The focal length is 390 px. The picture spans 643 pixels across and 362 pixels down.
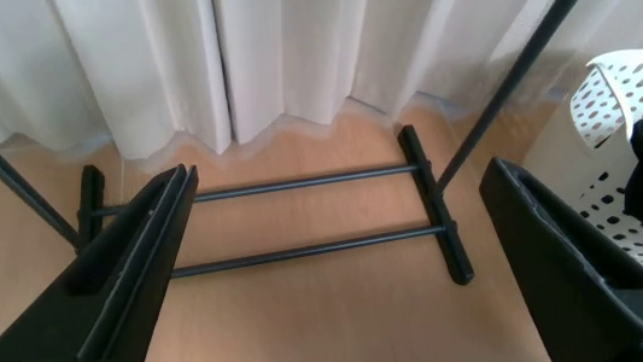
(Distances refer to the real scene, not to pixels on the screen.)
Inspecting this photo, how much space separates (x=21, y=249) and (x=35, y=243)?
2.9 centimetres

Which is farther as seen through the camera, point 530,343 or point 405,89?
point 405,89

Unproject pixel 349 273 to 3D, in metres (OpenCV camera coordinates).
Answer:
(0.058, 0.195, 0.830)

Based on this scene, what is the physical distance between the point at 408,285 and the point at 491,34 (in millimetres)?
574

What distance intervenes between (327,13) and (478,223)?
0.571 meters

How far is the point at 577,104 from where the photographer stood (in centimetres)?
71.6

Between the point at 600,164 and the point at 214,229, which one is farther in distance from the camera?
the point at 214,229

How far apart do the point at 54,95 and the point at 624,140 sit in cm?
98.4

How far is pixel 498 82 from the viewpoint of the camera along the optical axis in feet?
3.449

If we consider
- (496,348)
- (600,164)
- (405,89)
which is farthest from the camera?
(405,89)

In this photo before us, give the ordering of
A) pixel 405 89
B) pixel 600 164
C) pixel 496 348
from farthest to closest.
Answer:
pixel 405 89 → pixel 496 348 → pixel 600 164

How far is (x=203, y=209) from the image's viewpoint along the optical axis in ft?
2.886

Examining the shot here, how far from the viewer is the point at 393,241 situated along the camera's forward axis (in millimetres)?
879

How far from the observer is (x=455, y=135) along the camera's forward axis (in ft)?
3.487

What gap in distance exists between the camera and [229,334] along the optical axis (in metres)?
0.743

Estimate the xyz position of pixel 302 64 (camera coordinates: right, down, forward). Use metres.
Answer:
(-0.041, -0.243, 0.832)

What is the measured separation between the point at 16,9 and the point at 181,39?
0.244 meters

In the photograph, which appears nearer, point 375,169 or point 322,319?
point 322,319

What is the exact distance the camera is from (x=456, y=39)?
912 mm

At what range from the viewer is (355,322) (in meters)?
0.777

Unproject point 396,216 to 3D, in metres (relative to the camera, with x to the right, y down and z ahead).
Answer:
(0.171, 0.082, 0.912)

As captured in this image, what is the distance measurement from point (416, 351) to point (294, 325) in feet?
0.793

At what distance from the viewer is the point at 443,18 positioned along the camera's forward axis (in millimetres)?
783
